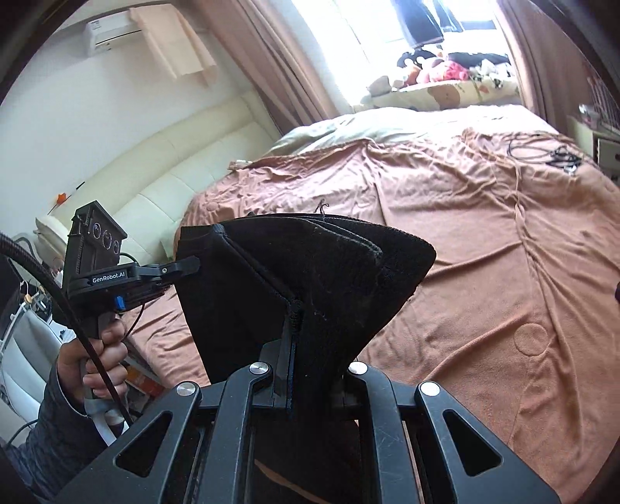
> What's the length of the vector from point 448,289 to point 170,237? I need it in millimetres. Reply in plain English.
It comes to 1142 millimeters.
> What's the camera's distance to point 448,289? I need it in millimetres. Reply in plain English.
That's 341 millimeters.
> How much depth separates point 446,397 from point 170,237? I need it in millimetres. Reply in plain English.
987 millimeters farther.
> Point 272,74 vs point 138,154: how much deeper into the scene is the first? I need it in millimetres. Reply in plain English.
Something like 330 millimeters.
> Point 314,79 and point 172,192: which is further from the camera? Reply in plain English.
It's point 314,79.
